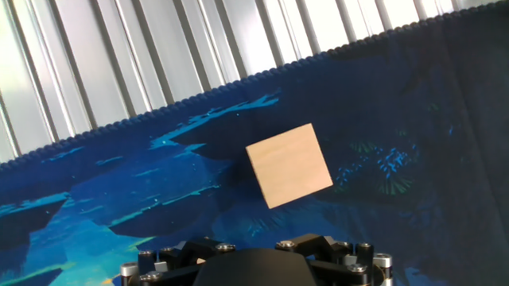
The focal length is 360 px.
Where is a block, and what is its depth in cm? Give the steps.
Position in the image: (287, 159)
Edges: (257, 178), (321, 154)
Apparent size = √((321 - 257)² + (178 - 154)²) = 68 px
Actual size ≈ 6.1 cm
Distance = focal length × actual size / apparent size = 360 × 6.1 / 68 = 32.3 cm
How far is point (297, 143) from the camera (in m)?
0.317
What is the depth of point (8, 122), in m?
0.361
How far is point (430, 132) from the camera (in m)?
0.385
